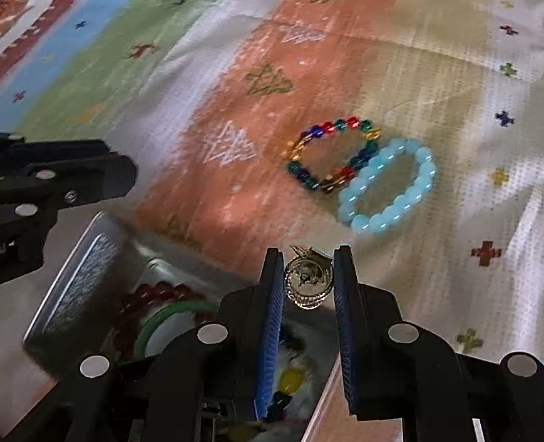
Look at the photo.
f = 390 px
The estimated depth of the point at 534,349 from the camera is 18 cm.
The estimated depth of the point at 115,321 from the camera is 23 cm.
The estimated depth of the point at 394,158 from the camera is 25 cm.
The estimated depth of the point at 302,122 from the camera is 28 cm.
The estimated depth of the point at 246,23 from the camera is 33 cm.
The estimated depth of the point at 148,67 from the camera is 32 cm.
